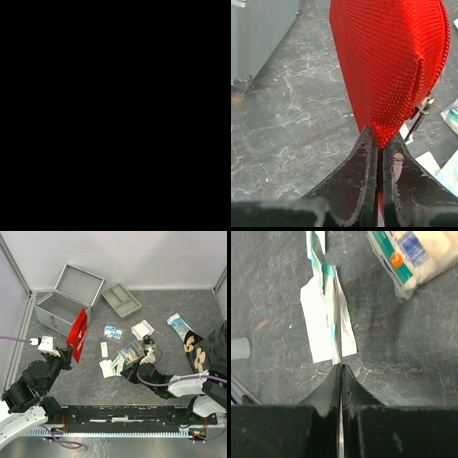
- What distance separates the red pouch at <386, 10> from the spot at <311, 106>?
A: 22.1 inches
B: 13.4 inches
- B
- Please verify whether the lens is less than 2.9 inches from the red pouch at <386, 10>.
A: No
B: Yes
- A
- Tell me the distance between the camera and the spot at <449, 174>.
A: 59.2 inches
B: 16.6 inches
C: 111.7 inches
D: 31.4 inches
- B
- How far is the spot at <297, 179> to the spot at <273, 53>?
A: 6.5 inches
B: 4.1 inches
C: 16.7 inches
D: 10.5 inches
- A
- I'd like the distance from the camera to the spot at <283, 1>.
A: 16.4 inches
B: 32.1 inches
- A
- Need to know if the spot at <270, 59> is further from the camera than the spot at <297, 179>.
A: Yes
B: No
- A
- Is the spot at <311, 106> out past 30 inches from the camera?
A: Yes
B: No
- B
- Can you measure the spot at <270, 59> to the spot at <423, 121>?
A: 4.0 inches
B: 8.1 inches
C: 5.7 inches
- B
